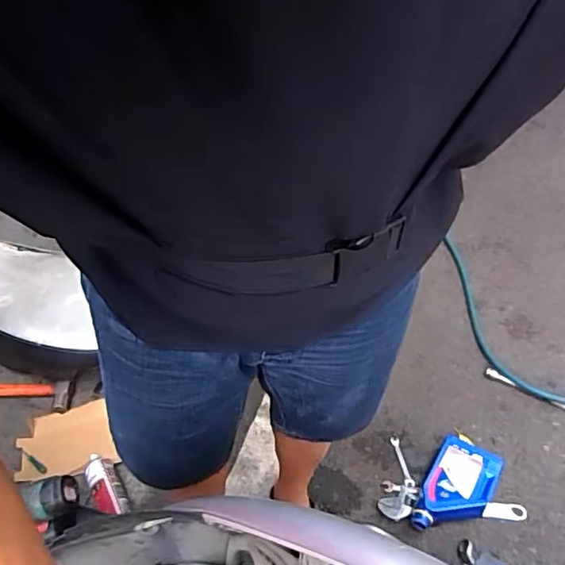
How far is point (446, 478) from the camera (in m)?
1.140
